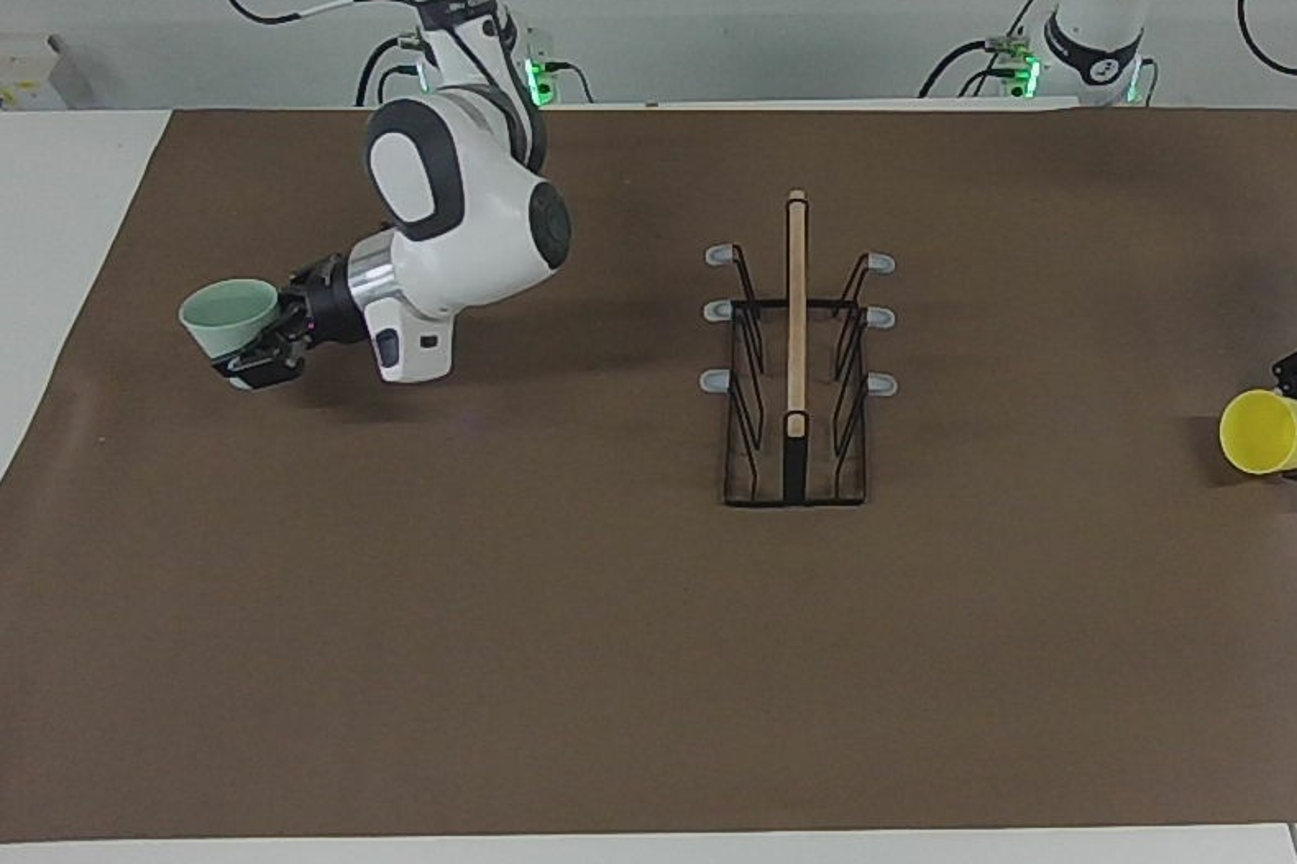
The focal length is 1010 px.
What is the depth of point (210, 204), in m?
1.140
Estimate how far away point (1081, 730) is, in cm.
83.2
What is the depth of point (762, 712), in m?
0.837
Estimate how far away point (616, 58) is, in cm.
196.1
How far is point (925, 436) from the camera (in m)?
0.987
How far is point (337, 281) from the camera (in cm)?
84.0
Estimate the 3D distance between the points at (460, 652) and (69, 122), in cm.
85.3
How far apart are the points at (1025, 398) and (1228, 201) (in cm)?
37.9
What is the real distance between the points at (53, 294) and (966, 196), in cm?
99.4
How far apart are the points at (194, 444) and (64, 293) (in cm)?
26.2
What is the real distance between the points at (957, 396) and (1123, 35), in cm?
56.8
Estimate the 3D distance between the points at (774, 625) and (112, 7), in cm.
173.0
